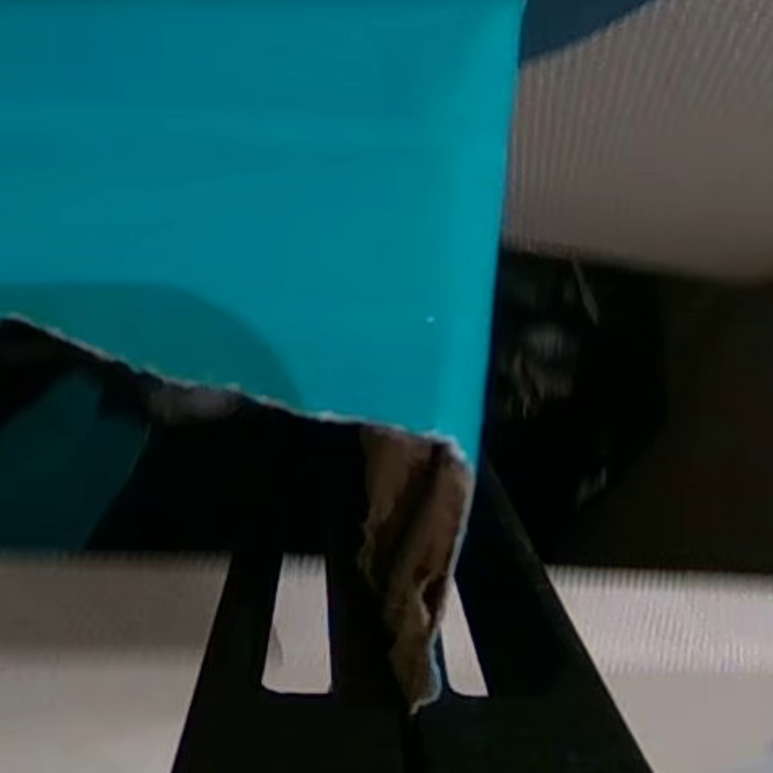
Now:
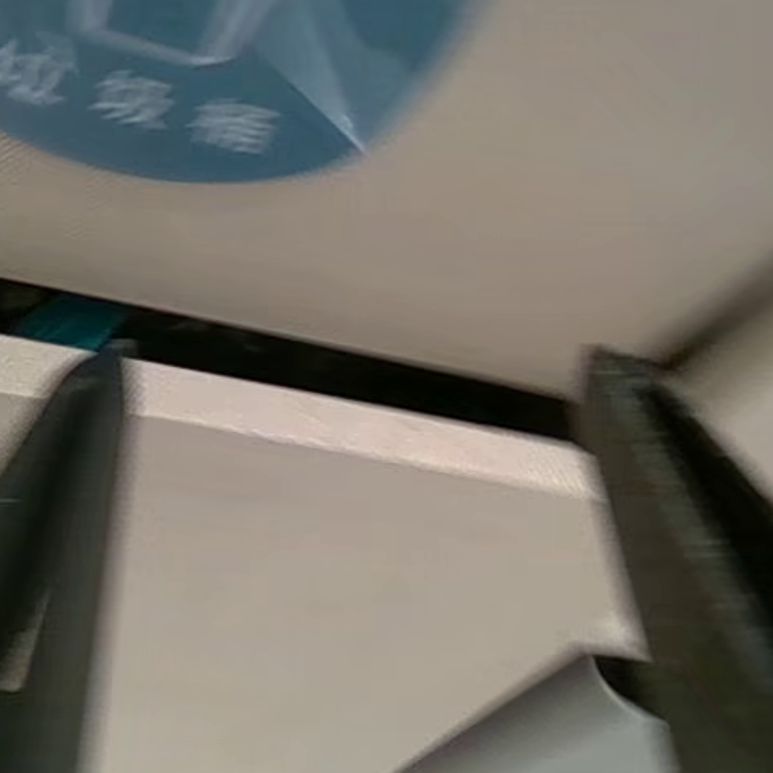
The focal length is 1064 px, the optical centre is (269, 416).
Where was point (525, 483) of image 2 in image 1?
[714, 660]
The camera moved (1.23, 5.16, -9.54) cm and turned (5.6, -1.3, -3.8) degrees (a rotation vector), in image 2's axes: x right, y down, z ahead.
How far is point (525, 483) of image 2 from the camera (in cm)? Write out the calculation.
Match in image 1: (714, 660)
Lens distortion: small
Corrected for the turn = (714, 660) rotated by (-5.6, 1.3, 3.8) degrees = (735, 807)
Parallax in y = 807 - 483 = 324 px
Pixels from centre = 807 - 416 = 391 px
Depth = (focal length × move down - pixels from centre × move ahead) / parallax = (1064 × 5.16 - 391 × (-9.54)) / 324 = (5490.24 - (-3730.14)) / 324 = 9220.38 / 324 = 28.5 cm
